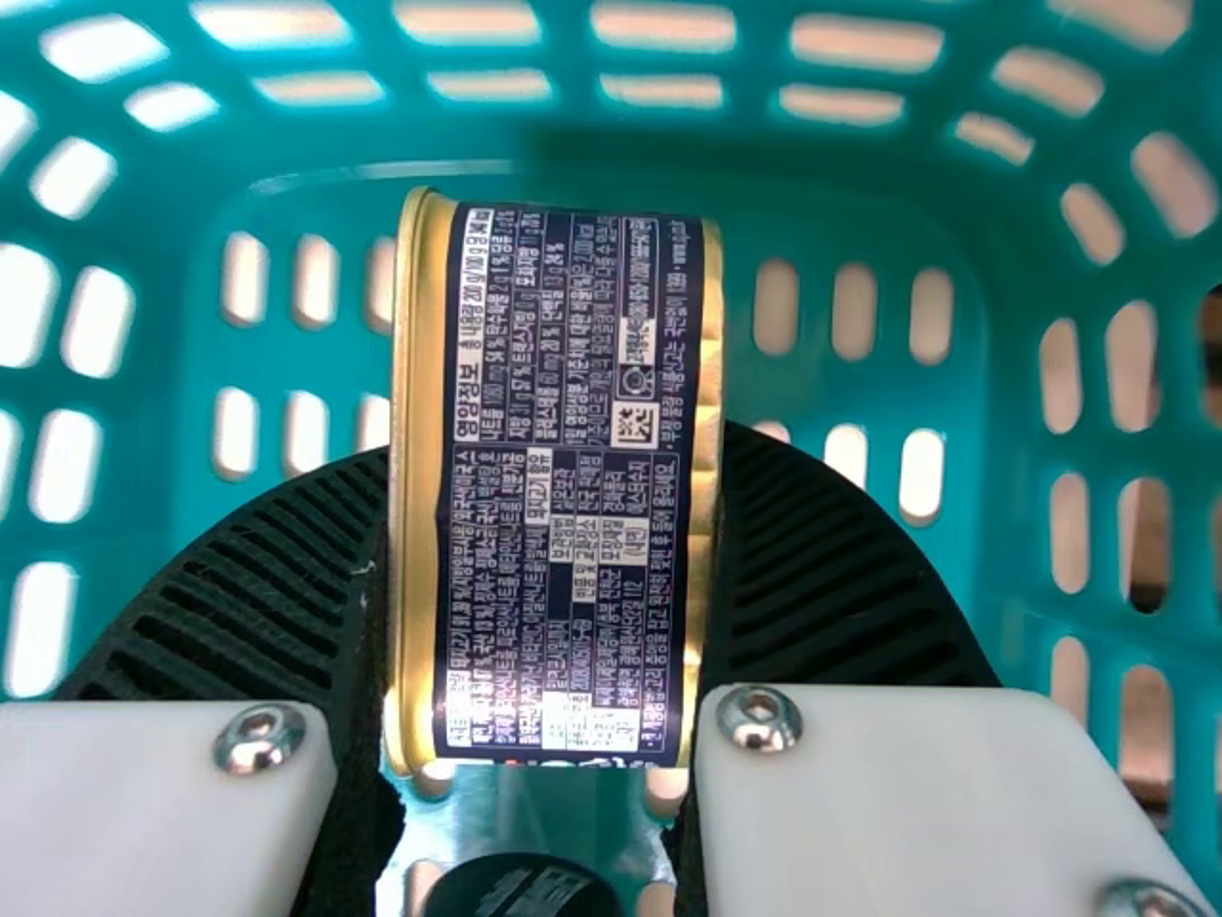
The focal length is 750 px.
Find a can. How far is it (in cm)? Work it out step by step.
Pixel: (581, 478)
Endpoints: (550, 765), (560, 209)
Span in pixels = √((560 - 550)² + (765 - 209)²) = 556 px
True span ≈ 8.2 cm
Depth = focal length · true span / span in pixels = 750 · 8.2 / 556 = 11.1 cm
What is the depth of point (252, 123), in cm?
15.3
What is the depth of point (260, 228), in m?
0.172
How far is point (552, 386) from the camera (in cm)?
10.8
